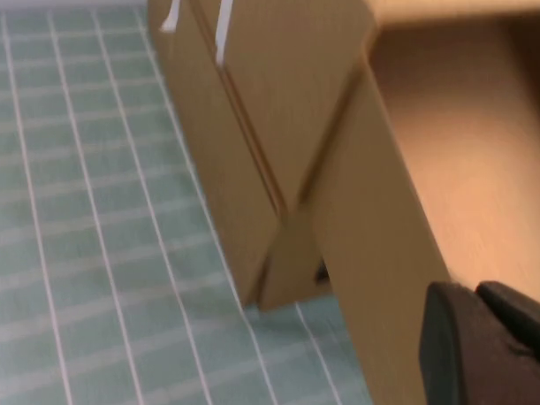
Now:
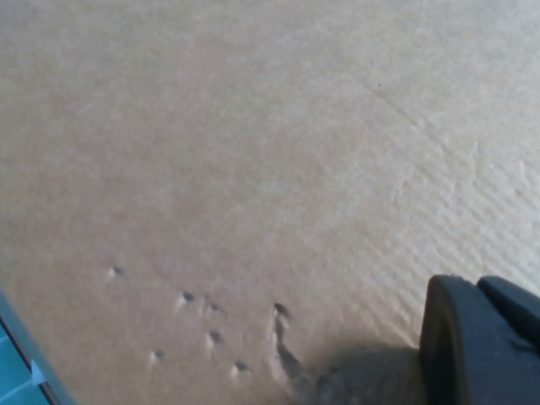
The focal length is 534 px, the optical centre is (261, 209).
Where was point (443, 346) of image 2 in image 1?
on the gripper
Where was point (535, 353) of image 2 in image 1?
on the gripper
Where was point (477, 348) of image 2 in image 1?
on the gripper
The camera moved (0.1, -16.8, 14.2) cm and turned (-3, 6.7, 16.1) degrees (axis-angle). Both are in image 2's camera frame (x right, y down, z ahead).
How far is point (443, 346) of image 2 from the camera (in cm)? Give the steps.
In image 1: it moves with the camera, so can't triangulate
Depth by eye ≈ 10.3 cm
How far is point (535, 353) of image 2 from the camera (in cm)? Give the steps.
In image 1: it moves with the camera, so can't triangulate
Depth by eye ≈ 8.6 cm
